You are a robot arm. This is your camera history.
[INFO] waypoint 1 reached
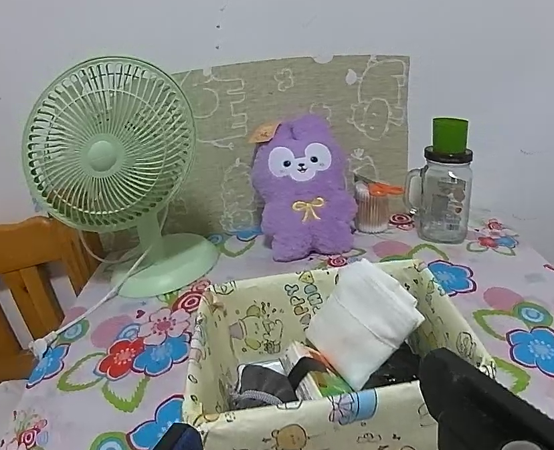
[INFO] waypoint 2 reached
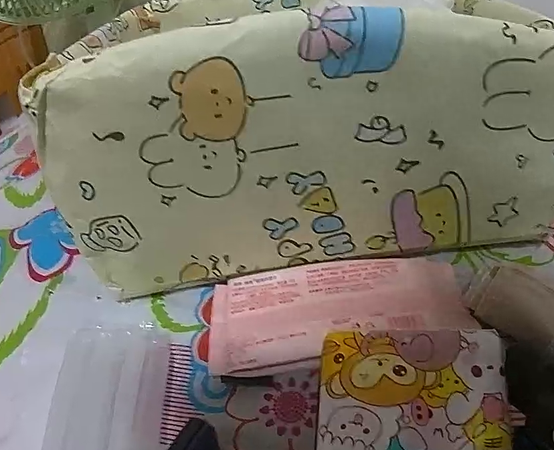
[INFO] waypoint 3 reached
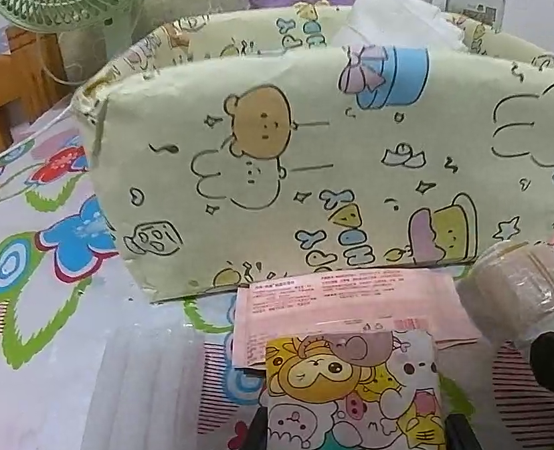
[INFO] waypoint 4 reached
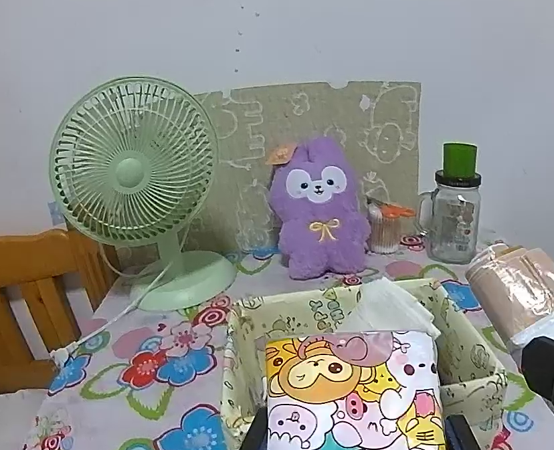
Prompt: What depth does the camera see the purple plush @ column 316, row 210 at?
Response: 60.4cm

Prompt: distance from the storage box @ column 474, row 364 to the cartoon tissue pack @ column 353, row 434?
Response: 23.1cm

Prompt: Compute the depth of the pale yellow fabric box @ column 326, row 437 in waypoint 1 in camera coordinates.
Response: 21.8cm

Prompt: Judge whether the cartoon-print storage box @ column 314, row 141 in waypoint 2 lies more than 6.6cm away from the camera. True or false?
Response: true

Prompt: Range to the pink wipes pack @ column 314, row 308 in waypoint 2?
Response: 13.7cm

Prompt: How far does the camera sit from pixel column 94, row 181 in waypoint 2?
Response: 12.0cm

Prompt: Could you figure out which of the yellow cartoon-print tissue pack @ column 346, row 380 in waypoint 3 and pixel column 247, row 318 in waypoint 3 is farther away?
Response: pixel column 247, row 318 in waypoint 3

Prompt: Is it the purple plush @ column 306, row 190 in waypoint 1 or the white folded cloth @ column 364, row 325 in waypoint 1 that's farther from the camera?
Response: the purple plush

